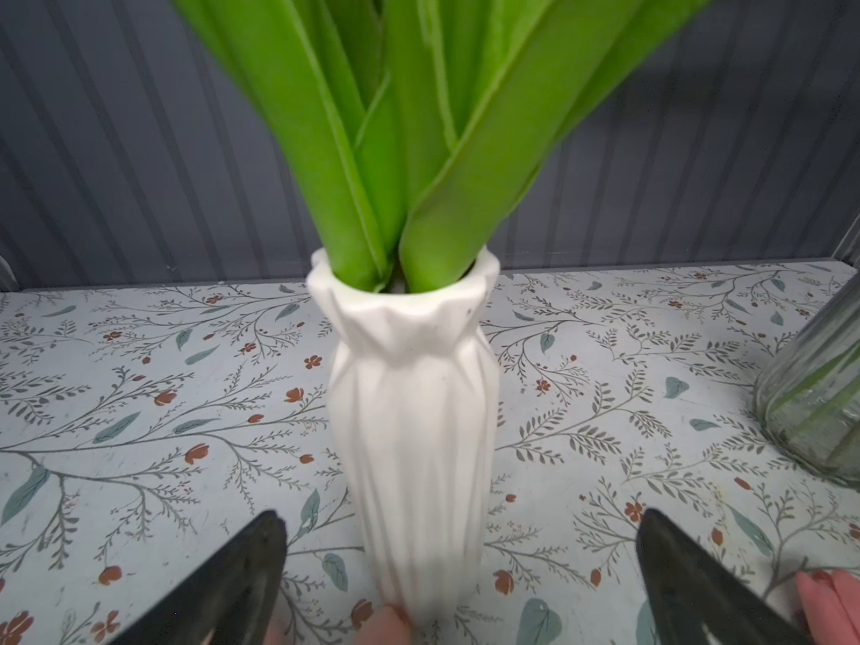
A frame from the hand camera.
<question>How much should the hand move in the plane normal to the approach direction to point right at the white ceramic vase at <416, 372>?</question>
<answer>left 11 millimetres / up 33 millimetres</answer>
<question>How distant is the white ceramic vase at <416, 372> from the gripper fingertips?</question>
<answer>39 millimetres</answer>
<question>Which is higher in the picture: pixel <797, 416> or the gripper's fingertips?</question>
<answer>pixel <797, 416></answer>
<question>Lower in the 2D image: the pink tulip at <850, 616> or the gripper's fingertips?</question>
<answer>the pink tulip at <850, 616></answer>
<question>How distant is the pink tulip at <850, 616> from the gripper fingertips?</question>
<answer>207 millimetres</answer>
